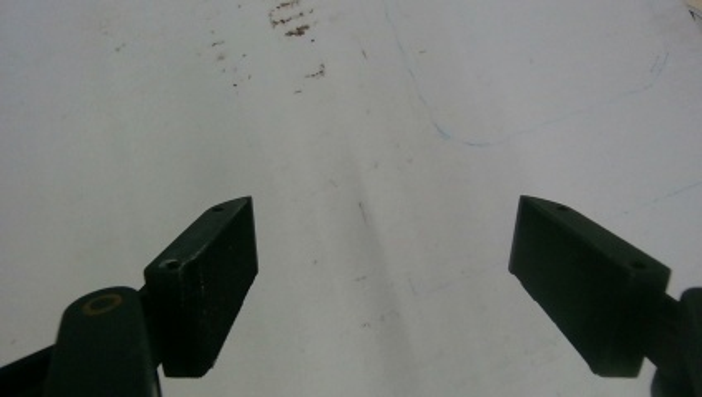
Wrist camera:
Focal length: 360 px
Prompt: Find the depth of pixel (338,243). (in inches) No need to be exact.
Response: 9 inches.

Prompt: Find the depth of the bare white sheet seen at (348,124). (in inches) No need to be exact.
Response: 9 inches.

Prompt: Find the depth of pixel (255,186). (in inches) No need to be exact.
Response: 9 inches.

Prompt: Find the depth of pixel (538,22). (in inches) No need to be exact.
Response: 10 inches.

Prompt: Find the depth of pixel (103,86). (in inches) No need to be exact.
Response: 9 inches.

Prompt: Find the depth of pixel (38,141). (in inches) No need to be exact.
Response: 9 inches.

